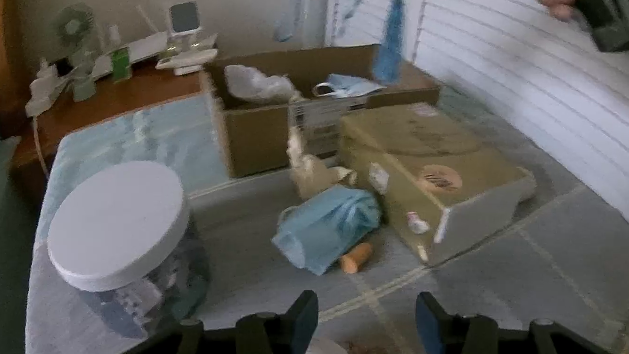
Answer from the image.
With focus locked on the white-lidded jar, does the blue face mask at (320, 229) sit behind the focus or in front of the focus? behind the focus
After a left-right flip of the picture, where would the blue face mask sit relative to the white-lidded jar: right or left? left
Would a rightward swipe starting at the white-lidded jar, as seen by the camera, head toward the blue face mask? yes
